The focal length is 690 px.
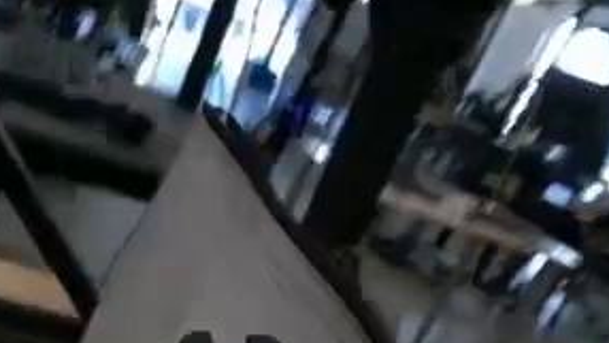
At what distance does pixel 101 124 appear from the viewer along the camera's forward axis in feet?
3.113

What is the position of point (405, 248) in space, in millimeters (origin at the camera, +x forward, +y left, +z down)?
(4434, -598, 479)

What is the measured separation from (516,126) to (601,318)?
4.139 ft

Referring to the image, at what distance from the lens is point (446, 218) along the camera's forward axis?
9.097 ft

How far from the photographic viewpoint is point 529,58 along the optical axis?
171.14 inches

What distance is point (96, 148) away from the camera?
0.866 m

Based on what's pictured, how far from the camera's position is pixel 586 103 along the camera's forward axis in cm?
433.1

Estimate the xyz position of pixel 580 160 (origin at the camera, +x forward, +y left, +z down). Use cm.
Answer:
(435.7, -153.4, -4.3)

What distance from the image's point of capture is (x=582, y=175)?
4361 mm

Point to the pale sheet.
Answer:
(179, 273)

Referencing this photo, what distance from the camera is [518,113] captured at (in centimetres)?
431.4

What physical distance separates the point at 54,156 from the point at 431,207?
213.0 centimetres

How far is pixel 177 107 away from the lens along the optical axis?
1220 mm

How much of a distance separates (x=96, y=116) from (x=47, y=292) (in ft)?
1.299
